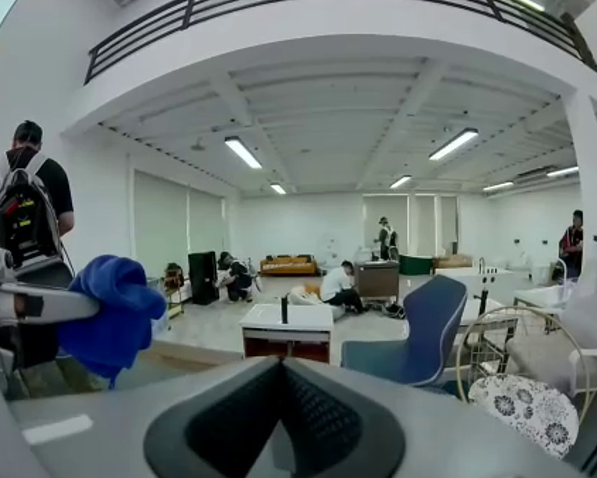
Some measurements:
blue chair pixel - (426, 323)
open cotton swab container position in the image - not in this picture
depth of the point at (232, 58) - 1.29 meters
